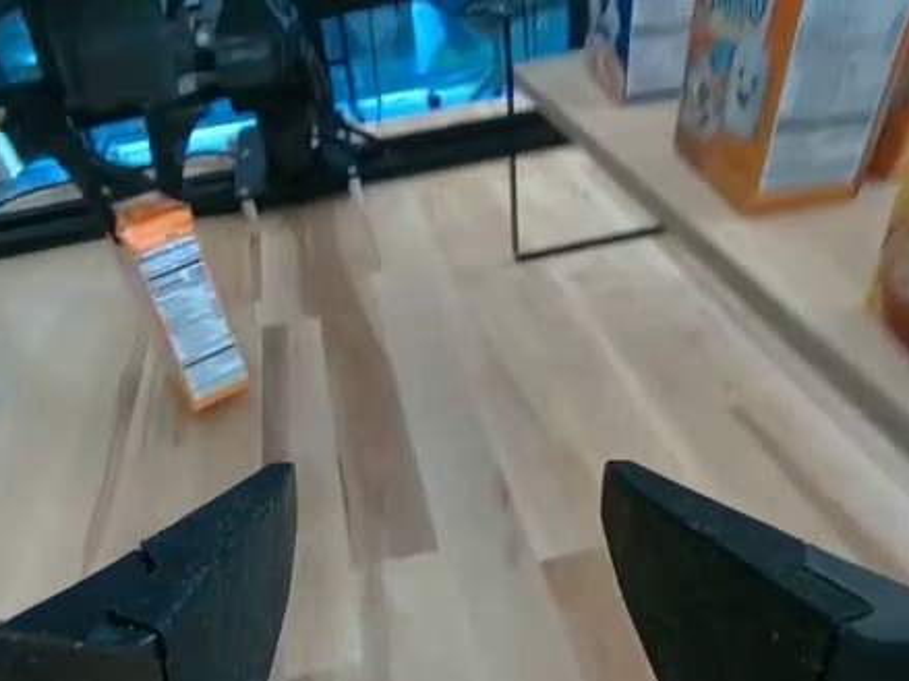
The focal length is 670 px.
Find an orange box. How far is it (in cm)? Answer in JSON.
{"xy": [170, 282], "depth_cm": 38.1}
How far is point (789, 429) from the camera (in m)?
0.359
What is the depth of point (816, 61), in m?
0.214
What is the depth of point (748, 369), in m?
0.401
